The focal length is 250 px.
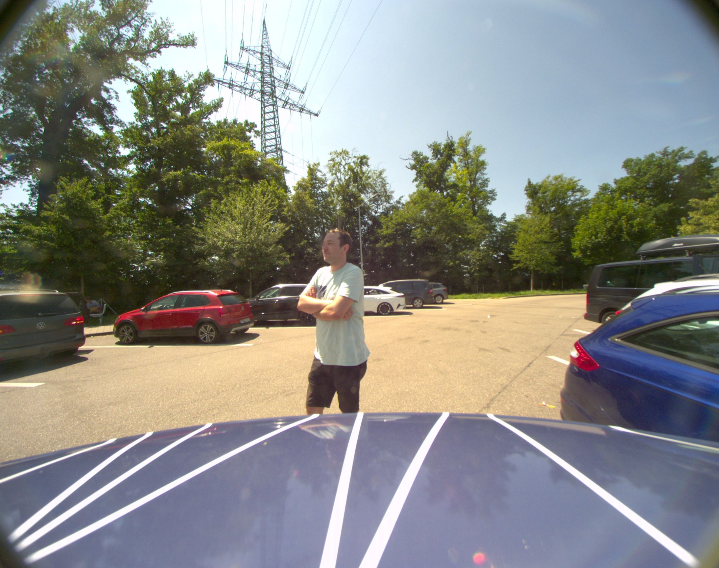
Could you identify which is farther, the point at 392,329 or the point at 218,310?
the point at 392,329

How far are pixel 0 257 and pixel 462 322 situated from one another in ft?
87.8

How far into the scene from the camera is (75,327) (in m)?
5.80

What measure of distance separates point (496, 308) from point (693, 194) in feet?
198

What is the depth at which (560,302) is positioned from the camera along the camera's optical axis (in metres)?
17.3

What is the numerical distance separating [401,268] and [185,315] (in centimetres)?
2173

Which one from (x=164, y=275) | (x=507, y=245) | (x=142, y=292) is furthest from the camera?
(x=507, y=245)

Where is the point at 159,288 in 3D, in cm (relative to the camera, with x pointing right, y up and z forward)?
(-1581, -11, 1981)

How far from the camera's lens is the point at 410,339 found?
24.3 ft

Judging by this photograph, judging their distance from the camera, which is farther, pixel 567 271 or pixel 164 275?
pixel 567 271

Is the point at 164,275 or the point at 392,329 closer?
the point at 392,329

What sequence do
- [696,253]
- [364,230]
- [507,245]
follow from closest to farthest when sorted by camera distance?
1. [696,253]
2. [364,230]
3. [507,245]

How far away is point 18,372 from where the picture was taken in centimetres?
539

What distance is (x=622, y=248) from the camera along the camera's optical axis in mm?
23869

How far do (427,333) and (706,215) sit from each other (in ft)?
63.7

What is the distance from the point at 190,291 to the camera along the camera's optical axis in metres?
20.0

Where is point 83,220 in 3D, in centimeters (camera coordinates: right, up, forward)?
(-1304, 313, 1188)

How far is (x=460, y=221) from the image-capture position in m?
29.4

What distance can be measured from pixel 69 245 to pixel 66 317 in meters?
8.71

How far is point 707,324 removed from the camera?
4.43ft

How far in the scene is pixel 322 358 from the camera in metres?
1.74

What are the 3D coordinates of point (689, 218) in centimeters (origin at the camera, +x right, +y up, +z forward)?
(1905, 395, 1465)

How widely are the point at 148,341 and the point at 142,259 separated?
17.6 metres
